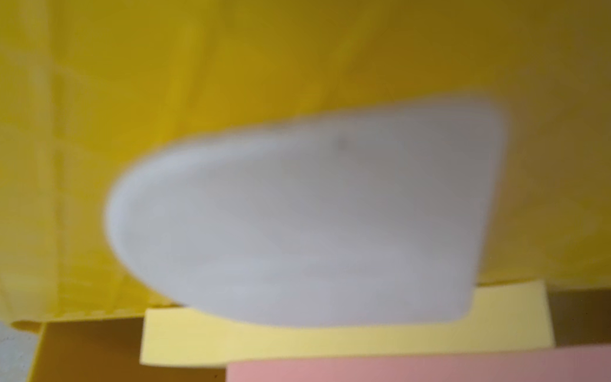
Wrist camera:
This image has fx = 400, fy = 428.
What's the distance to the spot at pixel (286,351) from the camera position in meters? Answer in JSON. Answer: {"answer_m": 0.068}
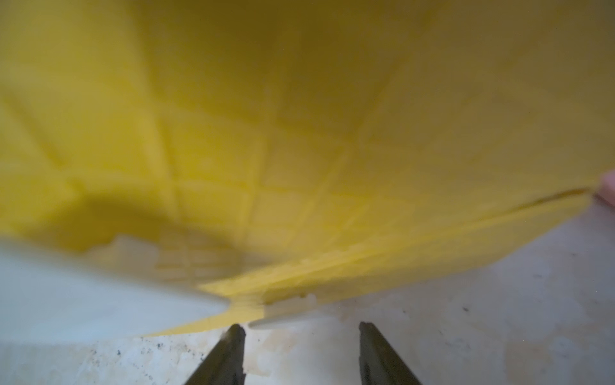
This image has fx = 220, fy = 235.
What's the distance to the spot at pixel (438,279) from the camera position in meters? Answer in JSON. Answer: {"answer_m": 0.110}
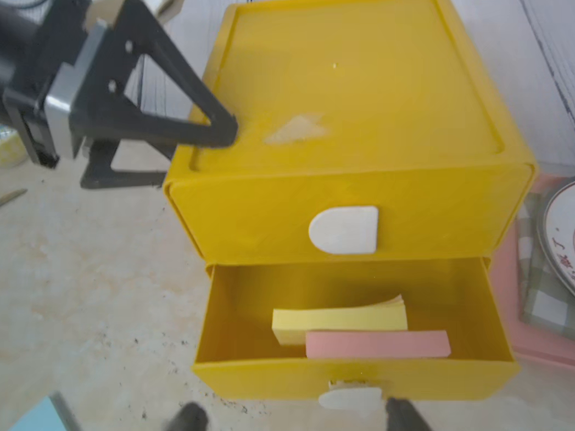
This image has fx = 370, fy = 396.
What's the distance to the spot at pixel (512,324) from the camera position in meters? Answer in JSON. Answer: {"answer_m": 0.343}
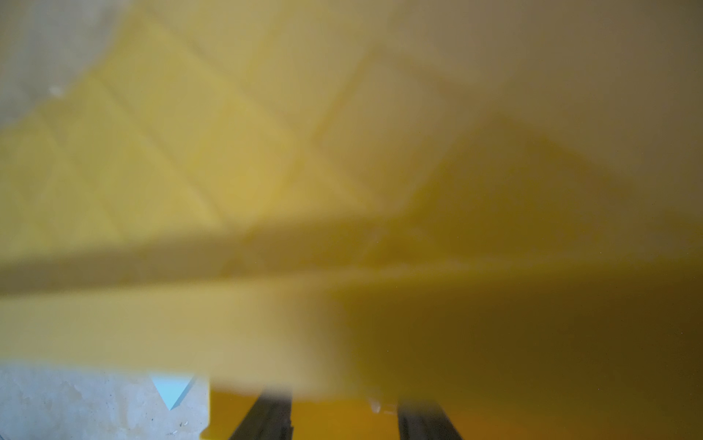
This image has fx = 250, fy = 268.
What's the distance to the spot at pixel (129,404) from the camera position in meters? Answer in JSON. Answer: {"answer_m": 0.335}
